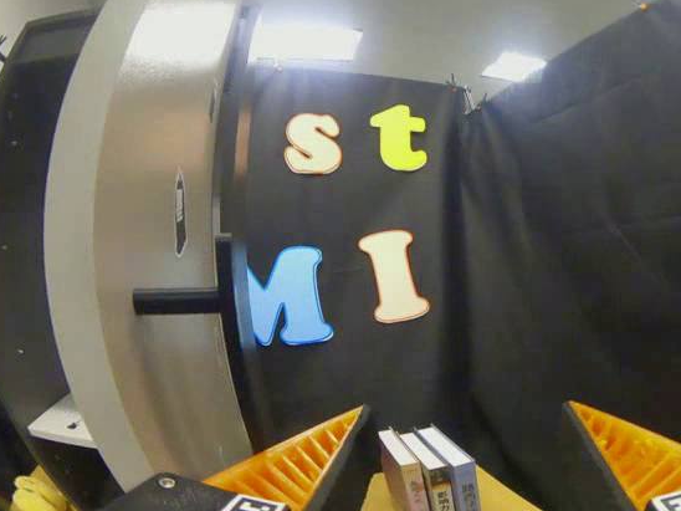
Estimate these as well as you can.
1. Let me know the depth of the spot at (477, 148). I need it in metres. Just the number.
1.227
2. What's the camera depth reading for the spot at (286, 238)? I need it in metres. Just the number.
1.183
3. Guess how far the spot at (633, 382) is from the lens. I need it in metres. Just the number.
0.627
